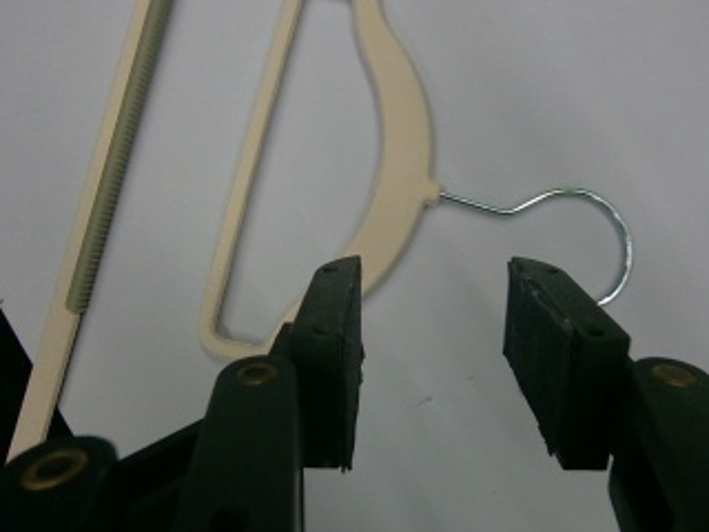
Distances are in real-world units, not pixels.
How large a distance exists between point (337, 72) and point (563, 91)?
9.1cm

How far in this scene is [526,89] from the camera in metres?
0.186

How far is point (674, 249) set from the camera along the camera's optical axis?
0.174 m

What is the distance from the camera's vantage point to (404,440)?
0.176 meters

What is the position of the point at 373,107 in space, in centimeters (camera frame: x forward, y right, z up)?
(19.1, 0.8, 6.3)

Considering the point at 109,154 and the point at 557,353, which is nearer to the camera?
the point at 557,353

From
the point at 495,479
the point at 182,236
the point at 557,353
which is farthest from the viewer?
the point at 182,236

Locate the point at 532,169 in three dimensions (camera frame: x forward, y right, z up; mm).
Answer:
(182, 70, 38)

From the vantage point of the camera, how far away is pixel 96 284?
0.194 metres

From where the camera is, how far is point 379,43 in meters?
0.194

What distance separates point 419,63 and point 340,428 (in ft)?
0.529

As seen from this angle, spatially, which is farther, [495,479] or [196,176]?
[196,176]

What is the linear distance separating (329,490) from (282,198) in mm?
111

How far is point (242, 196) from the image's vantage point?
0.630 ft

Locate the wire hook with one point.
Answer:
(603, 202)

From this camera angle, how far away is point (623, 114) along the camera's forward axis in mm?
181

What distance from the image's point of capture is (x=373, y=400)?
0.586 feet

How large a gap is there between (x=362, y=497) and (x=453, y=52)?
0.175m
